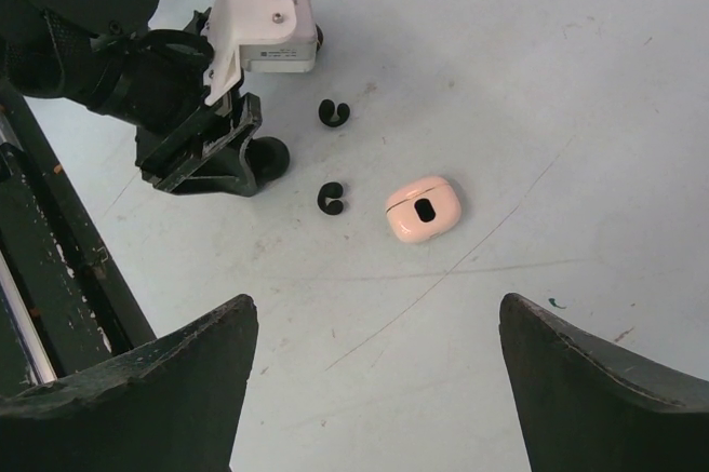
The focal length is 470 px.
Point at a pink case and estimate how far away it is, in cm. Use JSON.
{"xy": [423, 206], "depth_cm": 34.8}
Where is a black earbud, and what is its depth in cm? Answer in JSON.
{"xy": [331, 206], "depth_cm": 37.2}
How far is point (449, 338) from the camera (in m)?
0.331
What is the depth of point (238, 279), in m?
0.372
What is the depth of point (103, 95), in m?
0.256
